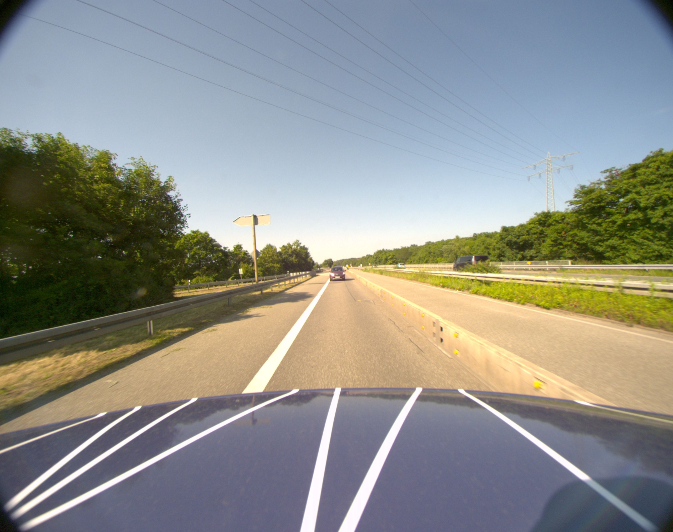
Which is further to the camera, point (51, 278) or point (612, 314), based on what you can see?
point (51, 278)

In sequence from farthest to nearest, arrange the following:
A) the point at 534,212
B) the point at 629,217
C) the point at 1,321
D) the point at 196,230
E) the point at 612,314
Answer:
the point at 196,230, the point at 534,212, the point at 629,217, the point at 1,321, the point at 612,314

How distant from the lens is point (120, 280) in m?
9.92

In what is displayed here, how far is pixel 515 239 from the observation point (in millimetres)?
32001

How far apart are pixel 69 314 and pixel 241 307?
507 centimetres

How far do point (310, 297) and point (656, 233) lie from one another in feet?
87.7

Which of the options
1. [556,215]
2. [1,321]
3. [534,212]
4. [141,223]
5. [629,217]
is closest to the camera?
[1,321]

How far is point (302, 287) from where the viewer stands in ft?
61.9

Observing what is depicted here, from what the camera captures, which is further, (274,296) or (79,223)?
(274,296)

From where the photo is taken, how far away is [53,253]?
27.0 ft

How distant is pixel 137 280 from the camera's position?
1108cm

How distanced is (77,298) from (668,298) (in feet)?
54.3

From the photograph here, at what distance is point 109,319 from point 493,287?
15.8 metres

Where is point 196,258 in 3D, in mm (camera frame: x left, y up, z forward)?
(20974, 1098, 36110)

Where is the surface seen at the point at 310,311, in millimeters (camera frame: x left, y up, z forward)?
(1006, -1708, 9079)

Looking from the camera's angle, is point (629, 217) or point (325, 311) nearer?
point (325, 311)

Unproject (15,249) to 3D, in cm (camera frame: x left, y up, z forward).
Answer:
(1012, 52, 765)

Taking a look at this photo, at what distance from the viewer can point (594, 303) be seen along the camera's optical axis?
21.6 ft

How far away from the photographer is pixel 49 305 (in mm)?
7504

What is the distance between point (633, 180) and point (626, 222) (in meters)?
3.65

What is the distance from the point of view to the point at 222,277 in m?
38.1

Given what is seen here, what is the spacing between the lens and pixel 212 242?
4006 centimetres

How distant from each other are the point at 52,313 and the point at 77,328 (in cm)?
80
